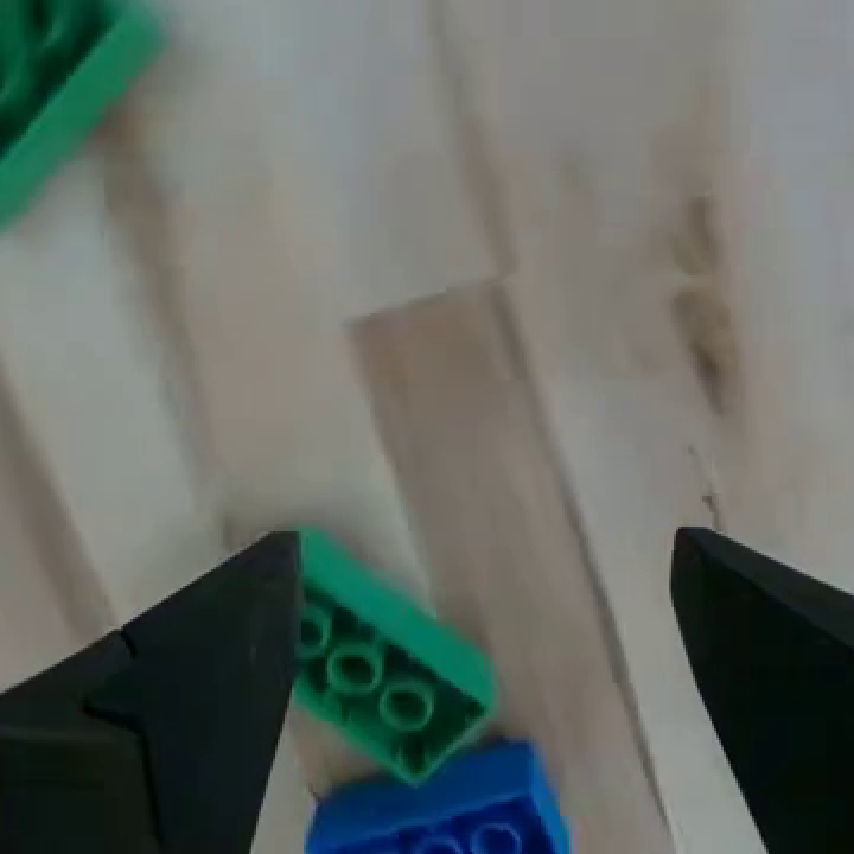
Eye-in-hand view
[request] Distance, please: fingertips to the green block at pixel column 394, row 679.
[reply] About 3.6 inches.
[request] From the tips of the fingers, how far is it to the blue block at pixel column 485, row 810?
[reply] About 4.8 inches.
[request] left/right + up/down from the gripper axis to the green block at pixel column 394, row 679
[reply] Left 0.7 inches, down 2.7 inches.
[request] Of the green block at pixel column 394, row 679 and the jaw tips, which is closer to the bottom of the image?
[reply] The green block at pixel column 394, row 679.
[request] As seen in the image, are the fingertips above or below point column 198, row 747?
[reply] Above.
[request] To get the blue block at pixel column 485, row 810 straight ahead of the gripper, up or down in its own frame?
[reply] Down.
